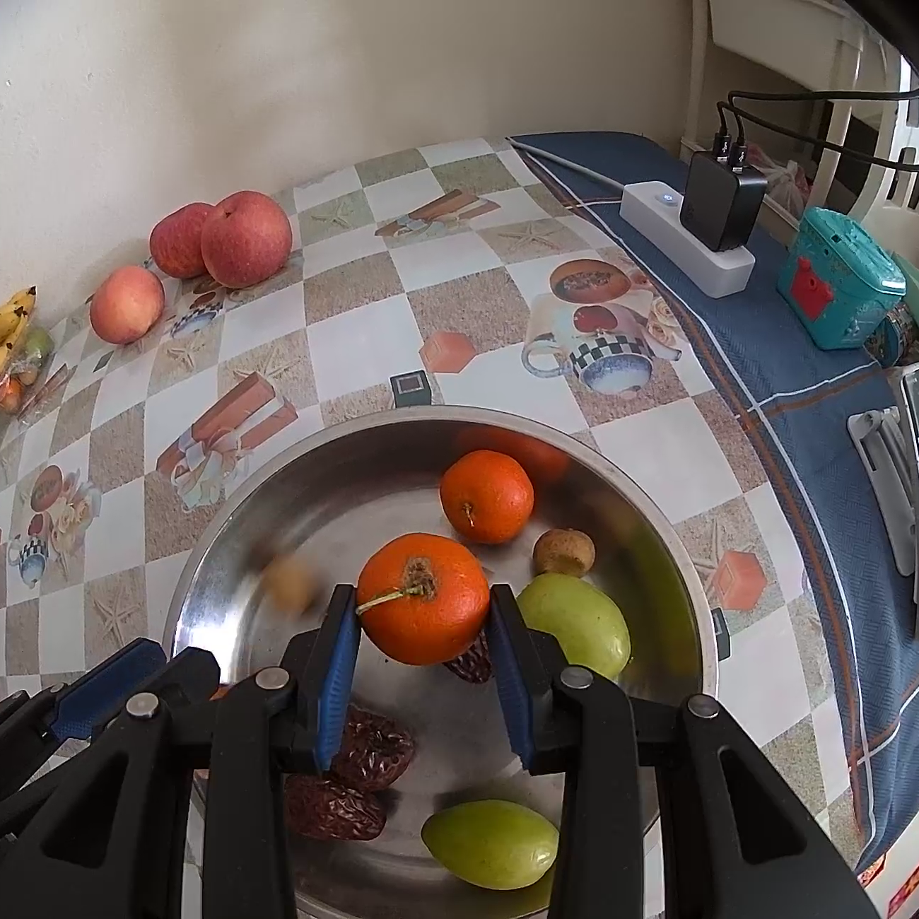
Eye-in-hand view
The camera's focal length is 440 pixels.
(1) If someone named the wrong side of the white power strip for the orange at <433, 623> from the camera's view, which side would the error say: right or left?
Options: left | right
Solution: right
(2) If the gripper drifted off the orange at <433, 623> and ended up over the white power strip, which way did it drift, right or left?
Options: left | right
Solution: right
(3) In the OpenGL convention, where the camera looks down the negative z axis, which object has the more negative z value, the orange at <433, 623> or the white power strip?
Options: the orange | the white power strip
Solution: the white power strip
